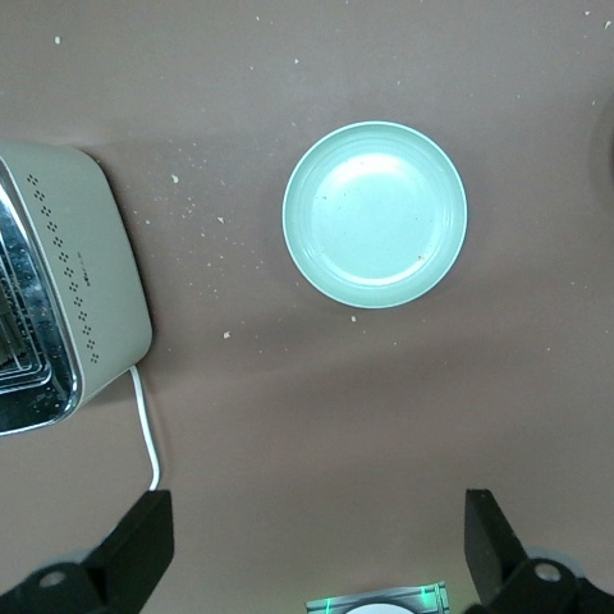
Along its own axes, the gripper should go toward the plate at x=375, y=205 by 35 mm right and 146 mm up.
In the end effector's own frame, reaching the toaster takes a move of 238 mm left, 35 mm up and 237 mm forward.
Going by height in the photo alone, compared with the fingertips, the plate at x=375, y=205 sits higher.
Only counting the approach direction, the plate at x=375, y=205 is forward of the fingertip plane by 397 mm.
